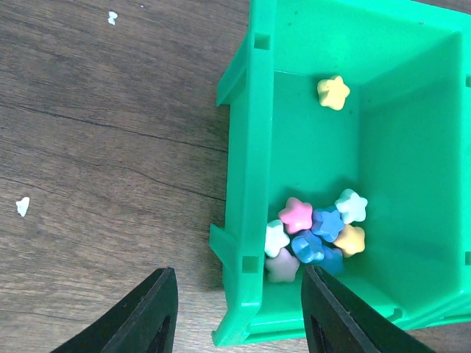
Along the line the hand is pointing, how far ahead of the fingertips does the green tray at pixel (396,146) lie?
10.1 centimetres.

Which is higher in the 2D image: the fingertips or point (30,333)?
The fingertips.

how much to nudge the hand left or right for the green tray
9.9 centimetres right.

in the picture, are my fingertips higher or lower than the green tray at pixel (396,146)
Lower.

